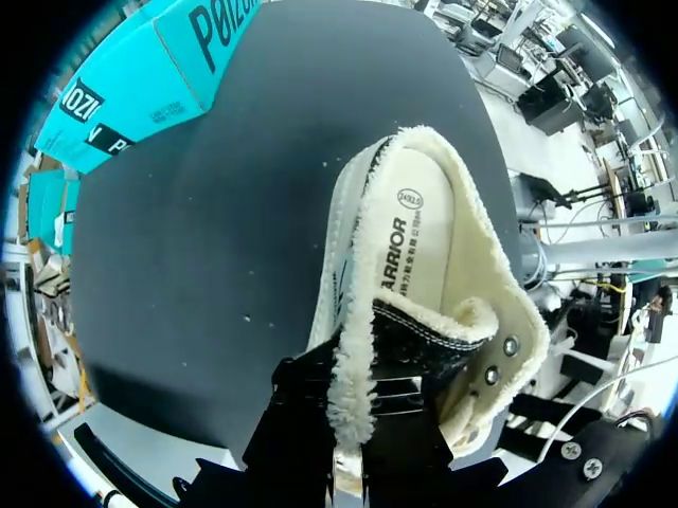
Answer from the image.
Question: Camera distance of the printed insole located at column 408, row 245?
Answer: 0.134 meters

Question: Find the distance between pixel column 321, row 72 and the camera.
Answer: 0.202 meters

Question: Depth ordering question: pixel column 450, row 216 in front of pixel column 316, row 247 relative to the camera? True or false?
Answer: true

